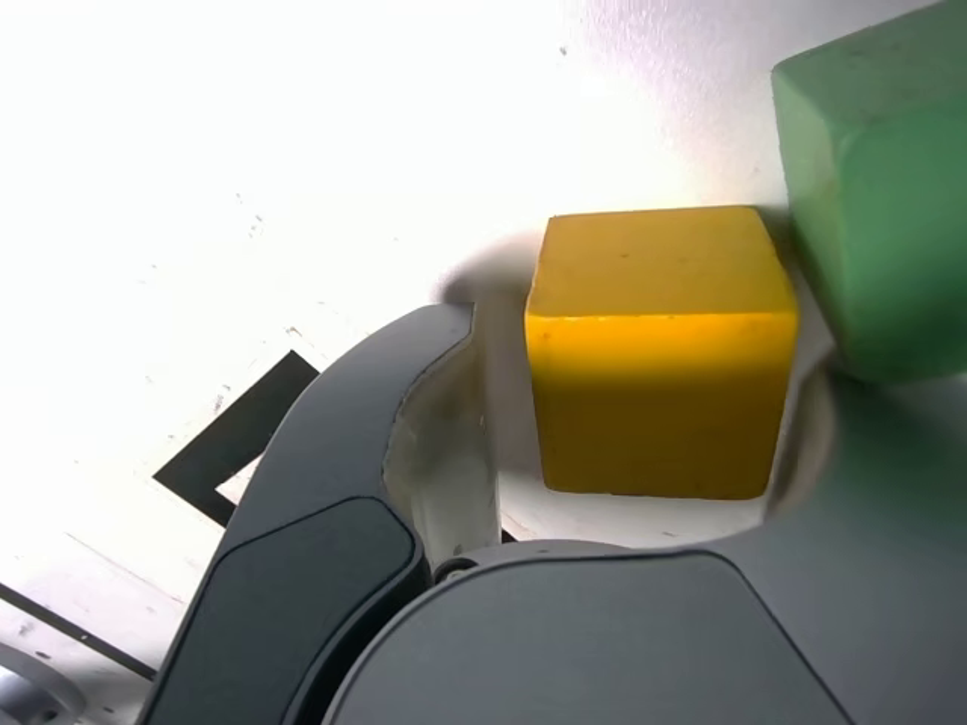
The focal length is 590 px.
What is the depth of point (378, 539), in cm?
6.9
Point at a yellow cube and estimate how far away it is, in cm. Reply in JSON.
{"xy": [662, 316], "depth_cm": 8.7}
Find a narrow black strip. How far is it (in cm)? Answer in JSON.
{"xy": [118, 656], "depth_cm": 33.1}
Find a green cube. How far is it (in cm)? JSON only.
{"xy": [871, 104], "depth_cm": 7.1}
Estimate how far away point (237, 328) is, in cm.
16.2
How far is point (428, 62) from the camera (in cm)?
11.0
